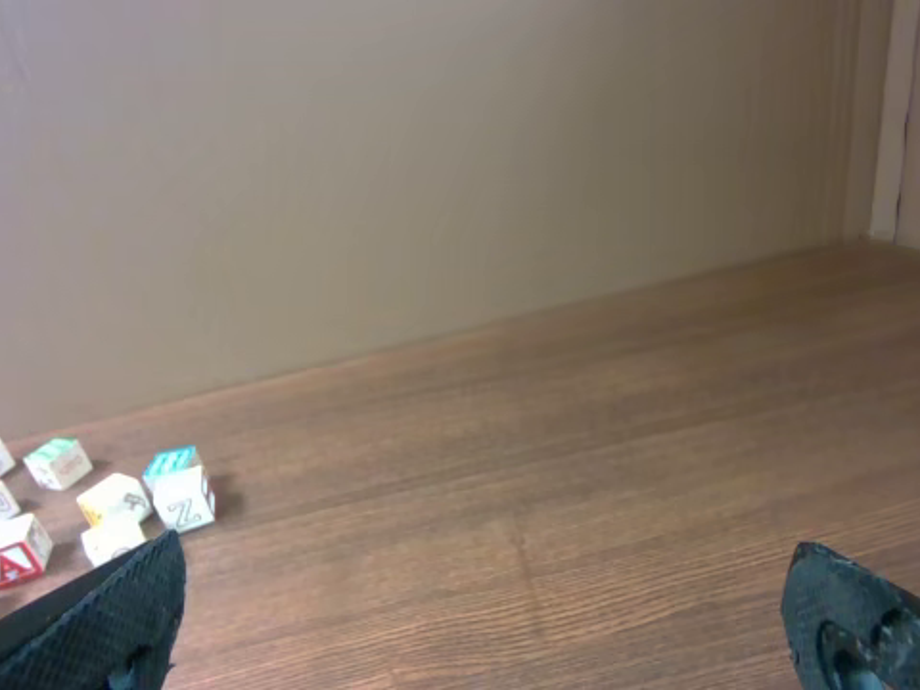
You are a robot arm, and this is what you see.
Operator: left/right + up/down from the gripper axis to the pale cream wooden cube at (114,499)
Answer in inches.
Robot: Go 10.0 inches left and 7.9 inches down.
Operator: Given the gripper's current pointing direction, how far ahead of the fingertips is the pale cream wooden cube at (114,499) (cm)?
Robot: 26.5 centimeters.
